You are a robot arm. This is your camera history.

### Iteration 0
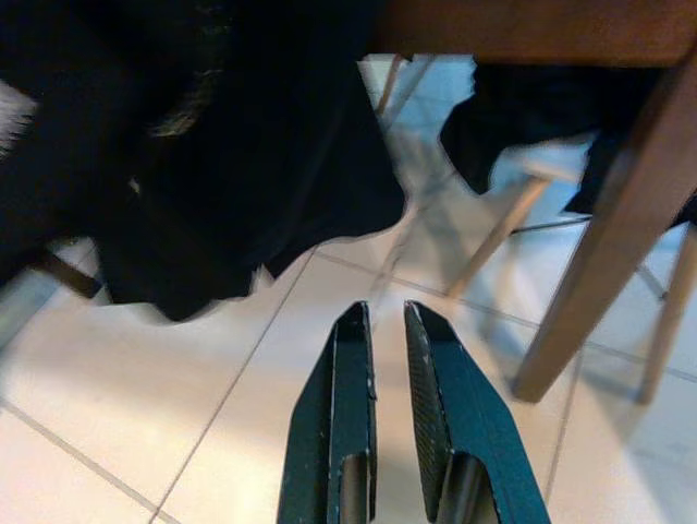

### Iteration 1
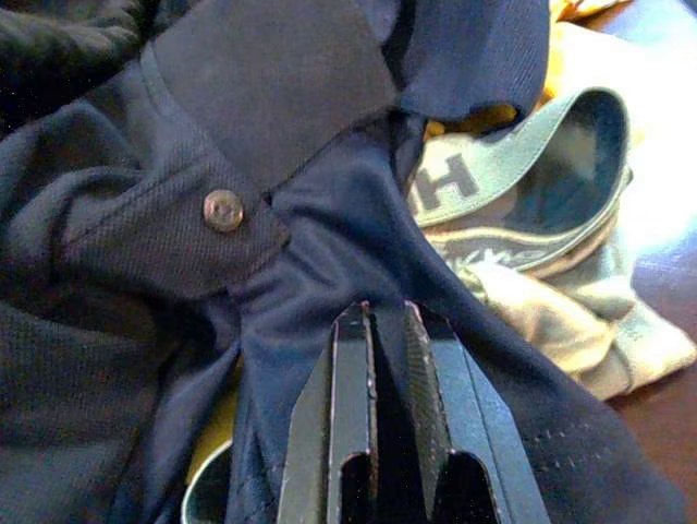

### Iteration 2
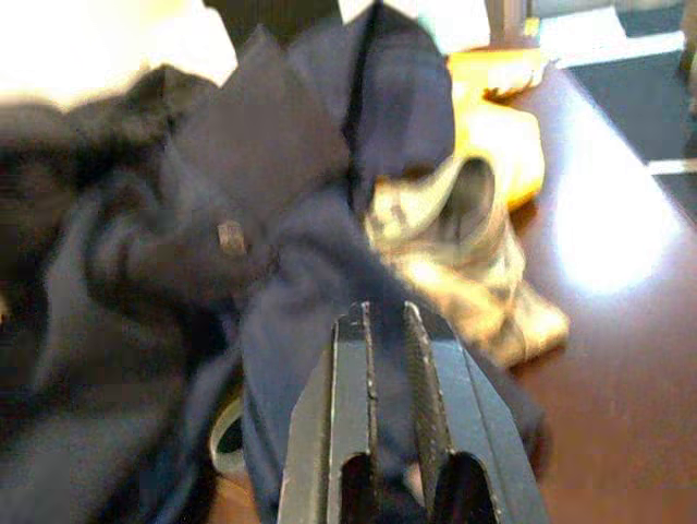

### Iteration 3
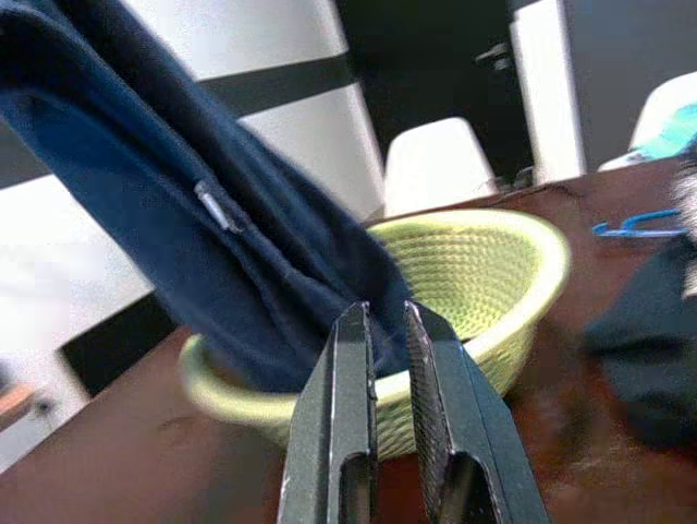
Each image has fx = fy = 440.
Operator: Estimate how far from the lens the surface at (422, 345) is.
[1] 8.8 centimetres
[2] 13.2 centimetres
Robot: 1
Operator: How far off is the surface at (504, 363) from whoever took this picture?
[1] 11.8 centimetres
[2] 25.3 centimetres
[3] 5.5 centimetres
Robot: 2
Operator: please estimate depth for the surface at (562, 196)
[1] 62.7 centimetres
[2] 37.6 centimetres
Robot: 1
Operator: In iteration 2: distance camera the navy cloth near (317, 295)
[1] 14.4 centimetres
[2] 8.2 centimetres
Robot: 1
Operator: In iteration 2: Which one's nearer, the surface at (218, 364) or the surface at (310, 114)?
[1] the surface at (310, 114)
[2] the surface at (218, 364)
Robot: 2
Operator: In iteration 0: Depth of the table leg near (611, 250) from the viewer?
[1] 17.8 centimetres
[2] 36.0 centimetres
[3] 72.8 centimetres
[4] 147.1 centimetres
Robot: 2
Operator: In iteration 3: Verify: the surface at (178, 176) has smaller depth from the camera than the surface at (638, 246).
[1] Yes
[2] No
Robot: 1
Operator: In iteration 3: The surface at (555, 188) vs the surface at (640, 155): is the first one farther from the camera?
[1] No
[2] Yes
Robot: 1
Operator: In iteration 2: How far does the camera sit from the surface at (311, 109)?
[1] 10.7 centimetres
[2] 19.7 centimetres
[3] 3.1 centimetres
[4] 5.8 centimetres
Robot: 2
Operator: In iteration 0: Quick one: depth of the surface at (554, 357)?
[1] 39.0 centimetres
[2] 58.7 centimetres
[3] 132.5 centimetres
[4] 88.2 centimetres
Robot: 2
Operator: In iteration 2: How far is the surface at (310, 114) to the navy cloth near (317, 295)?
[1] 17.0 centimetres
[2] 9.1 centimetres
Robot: 2
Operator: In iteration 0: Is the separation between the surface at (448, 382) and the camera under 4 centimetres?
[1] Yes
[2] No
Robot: 2
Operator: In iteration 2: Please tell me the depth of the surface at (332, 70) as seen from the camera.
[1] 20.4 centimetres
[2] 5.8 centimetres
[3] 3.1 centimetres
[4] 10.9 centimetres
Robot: 1
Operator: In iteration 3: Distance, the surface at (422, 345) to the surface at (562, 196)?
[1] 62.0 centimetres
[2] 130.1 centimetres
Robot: 1
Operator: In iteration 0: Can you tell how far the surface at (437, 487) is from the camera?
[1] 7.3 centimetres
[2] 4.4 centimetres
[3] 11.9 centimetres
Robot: 1
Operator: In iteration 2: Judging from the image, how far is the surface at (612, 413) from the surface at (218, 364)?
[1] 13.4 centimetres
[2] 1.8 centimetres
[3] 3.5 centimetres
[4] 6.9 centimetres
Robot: 1
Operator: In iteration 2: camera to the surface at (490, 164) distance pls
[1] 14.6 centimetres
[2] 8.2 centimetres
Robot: 1
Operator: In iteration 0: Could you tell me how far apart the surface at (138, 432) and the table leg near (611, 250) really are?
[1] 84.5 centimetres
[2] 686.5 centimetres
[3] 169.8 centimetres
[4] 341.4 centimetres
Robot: 1
